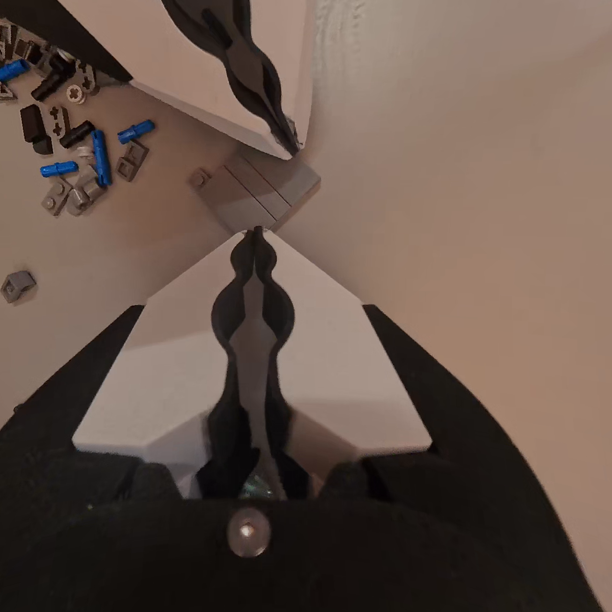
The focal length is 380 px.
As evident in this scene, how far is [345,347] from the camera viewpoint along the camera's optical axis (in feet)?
0.283

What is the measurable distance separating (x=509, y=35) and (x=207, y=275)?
14.1 cm

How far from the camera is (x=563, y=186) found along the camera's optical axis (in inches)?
5.91

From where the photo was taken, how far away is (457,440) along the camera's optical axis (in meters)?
0.072

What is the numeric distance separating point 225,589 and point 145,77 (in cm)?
11.1

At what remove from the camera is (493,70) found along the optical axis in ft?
0.470

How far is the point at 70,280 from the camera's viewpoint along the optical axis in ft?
0.535

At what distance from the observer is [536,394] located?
0.164 metres

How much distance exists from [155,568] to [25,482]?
0.087 ft

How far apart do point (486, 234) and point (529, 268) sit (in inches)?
0.80

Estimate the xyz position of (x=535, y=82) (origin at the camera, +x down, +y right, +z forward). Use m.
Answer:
(-0.083, 0.082, 0.144)

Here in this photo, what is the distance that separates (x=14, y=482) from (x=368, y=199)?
139mm

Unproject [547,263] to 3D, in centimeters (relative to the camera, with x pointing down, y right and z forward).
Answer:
(-1.7, 8.8, 15.5)

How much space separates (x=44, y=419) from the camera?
6.3 cm

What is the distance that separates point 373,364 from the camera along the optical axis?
3.27 inches

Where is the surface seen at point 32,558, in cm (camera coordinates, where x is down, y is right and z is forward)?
(3.1, -3.4, 4.5)

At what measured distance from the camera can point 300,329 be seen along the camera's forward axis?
0.293 feet

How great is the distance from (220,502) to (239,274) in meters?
0.079
